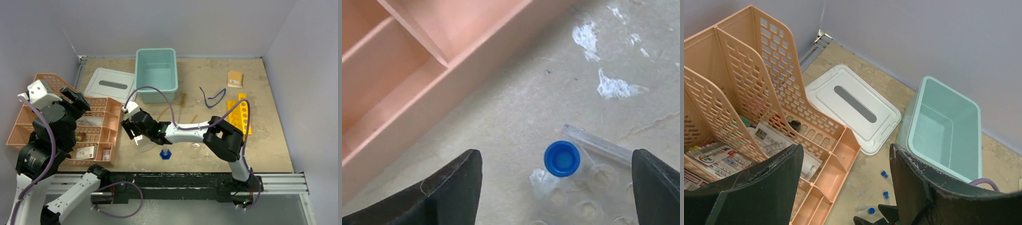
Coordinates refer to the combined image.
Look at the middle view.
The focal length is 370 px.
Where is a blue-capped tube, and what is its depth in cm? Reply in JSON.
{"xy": [563, 158], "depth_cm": 12.9}
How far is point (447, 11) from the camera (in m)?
0.205
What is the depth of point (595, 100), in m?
0.218
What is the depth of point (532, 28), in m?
0.212
